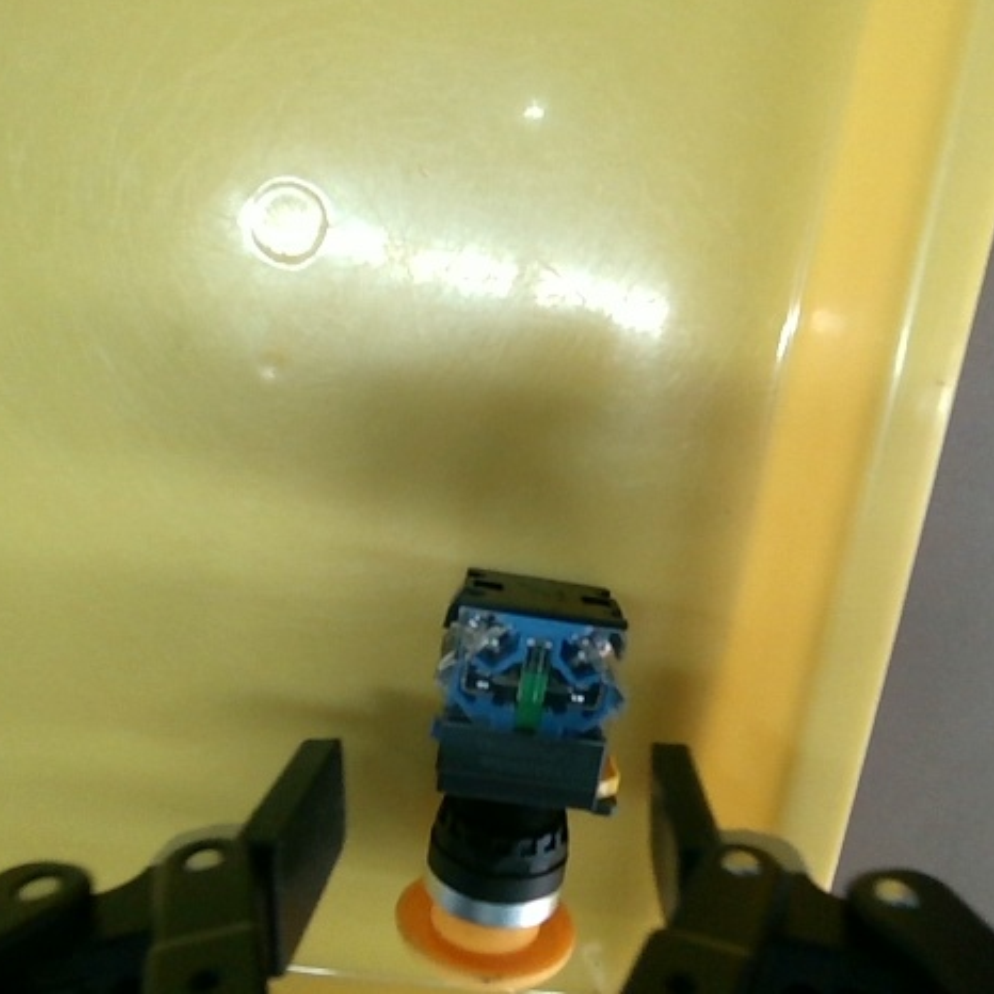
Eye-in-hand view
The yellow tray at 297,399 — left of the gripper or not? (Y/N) Y
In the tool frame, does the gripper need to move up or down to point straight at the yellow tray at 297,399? up
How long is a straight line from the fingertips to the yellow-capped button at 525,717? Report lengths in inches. 0.6 in
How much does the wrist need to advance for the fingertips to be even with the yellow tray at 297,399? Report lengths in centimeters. 1.9 cm
